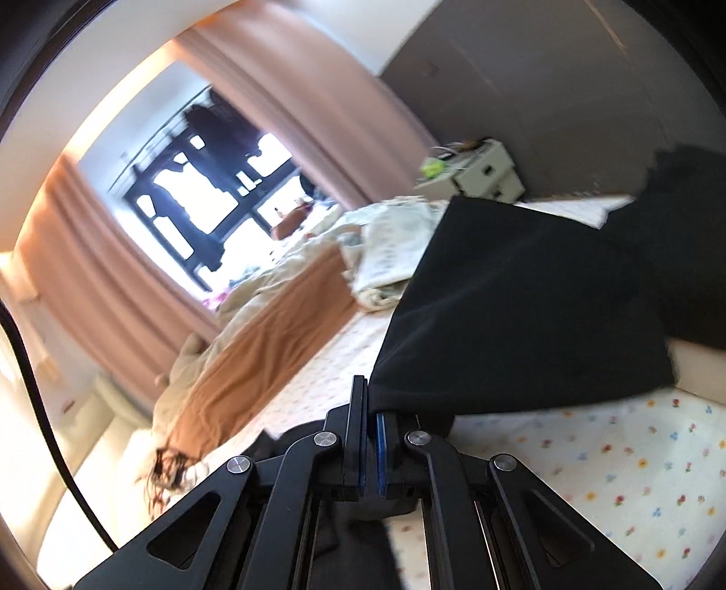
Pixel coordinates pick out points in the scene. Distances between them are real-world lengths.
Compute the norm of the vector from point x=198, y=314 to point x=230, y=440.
roughly 899 mm
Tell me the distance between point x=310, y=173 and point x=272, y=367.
roughly 1039 mm
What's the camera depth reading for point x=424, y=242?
roughly 601 mm
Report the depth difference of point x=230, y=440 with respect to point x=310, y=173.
roughly -647 mm
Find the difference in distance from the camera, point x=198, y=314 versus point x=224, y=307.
roughly 234 mm
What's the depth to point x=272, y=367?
roughly 698 mm
